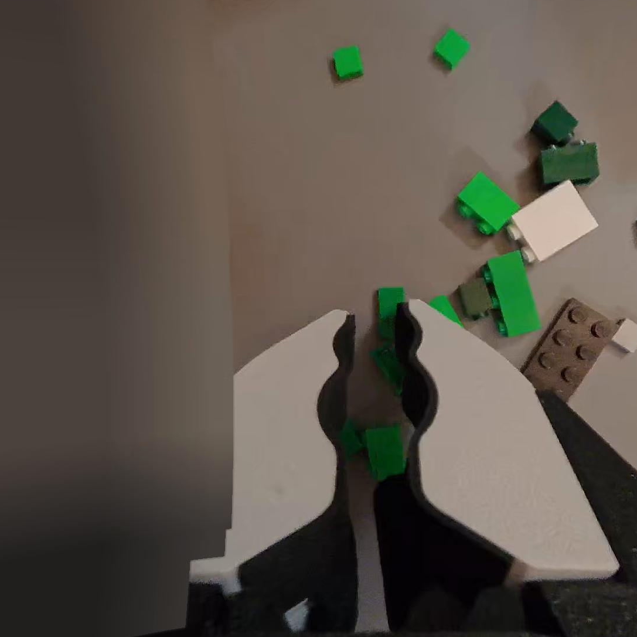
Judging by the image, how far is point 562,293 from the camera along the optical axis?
0.449 ft

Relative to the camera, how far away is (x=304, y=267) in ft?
0.514

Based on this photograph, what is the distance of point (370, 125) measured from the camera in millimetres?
154

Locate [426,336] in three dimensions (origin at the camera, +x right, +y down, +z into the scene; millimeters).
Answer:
(26, 5, 109)

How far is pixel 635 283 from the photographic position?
132 mm

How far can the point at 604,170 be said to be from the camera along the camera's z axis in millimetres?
136

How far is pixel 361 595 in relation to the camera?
0.475 feet

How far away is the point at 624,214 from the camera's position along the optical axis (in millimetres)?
134

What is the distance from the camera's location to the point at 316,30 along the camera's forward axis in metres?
0.160

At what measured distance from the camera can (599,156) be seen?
137 mm
